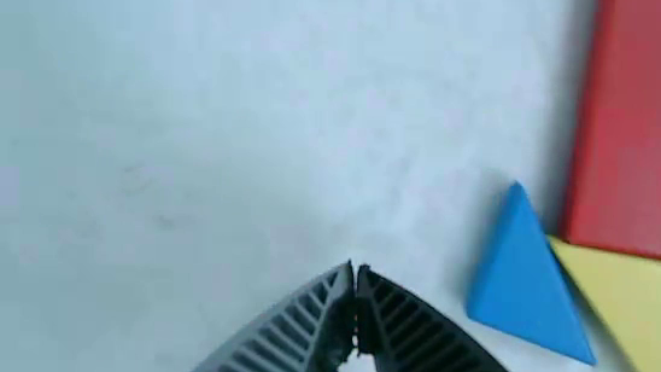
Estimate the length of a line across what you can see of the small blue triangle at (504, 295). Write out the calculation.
Physical span ≈ 2.4 cm
Edges: (467, 312), (559, 271)
Span in pixels = √((559 − 467)² + (312 − 271)²) = 101 px
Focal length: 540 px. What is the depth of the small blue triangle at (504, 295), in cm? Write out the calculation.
Distance = focal length × physical span / span in pixels = 540 × 2.4 / 101 = 12.8 cm
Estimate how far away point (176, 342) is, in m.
0.145
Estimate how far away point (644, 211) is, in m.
0.124
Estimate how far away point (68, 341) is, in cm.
14.6
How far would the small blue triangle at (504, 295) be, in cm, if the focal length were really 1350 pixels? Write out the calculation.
Distance = focal length × physical span / span in pixels = 1350 × 2.4 / 101 = 32.1 cm
